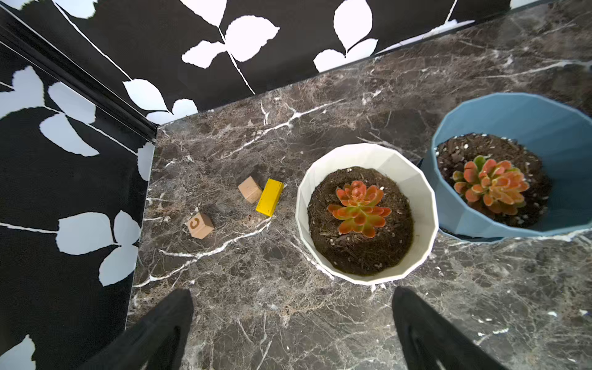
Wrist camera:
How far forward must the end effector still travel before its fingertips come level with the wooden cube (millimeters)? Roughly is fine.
224 millimeters
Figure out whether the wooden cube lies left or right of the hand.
left
